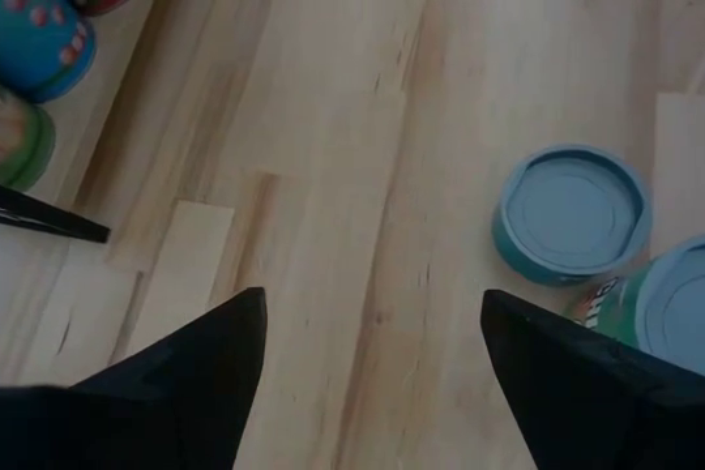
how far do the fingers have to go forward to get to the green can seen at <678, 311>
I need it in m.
0.027 meters.
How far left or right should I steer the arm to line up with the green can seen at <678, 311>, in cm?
10.1 centimeters right.
